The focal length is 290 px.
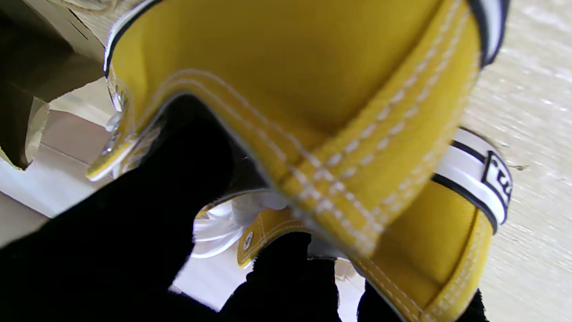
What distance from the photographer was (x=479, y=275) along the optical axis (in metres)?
0.11

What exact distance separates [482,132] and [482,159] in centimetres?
1.1

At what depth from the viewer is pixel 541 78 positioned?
8.6 cm

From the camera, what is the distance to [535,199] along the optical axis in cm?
12.9

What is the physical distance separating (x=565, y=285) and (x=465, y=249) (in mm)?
143

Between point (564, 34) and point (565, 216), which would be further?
point (565, 216)

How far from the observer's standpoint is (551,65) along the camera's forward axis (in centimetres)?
8.2

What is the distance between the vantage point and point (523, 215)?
14.3 cm

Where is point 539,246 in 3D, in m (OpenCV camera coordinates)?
(0.141, 0.048, 0.159)

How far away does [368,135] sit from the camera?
0.04 metres

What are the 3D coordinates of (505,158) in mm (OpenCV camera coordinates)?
(91, -1, 119)

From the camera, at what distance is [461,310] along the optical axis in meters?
0.10

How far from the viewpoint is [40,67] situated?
0.830ft

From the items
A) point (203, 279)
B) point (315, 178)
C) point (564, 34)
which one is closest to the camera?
point (315, 178)

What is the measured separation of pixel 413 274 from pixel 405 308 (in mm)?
12

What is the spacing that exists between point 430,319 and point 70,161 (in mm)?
490

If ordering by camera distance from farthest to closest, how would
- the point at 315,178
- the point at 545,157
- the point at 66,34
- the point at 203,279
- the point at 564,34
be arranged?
1. the point at 203,279
2. the point at 66,34
3. the point at 545,157
4. the point at 564,34
5. the point at 315,178

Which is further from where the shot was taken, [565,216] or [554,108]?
[565,216]

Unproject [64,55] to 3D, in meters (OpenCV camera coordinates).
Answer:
(-0.202, -0.095, 0.261)

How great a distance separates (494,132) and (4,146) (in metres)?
0.31

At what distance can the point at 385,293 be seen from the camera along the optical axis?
102 millimetres

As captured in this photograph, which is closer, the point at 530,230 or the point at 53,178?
the point at 530,230

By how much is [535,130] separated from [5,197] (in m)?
0.57
